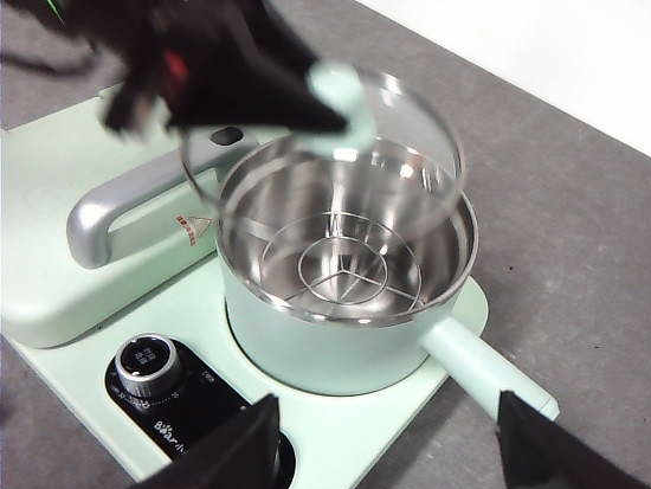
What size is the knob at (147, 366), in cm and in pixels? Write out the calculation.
Real span ≈ 3.7 cm
Opposite edges: (139, 335), (155, 395)
Apparent span = √((155 - 139)² + (395 - 335)²) = 62 px
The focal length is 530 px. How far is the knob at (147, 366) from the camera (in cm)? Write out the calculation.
Depth = focal length × real span / apparent span = 530 × 3.7 / 62 = 31.6 cm
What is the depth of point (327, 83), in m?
0.27
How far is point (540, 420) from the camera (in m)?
0.10
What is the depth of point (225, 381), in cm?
33.3
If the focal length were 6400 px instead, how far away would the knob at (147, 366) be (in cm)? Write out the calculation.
Depth = focal length × real span / apparent span = 6400 × 3.7 / 62 = 381.9 cm
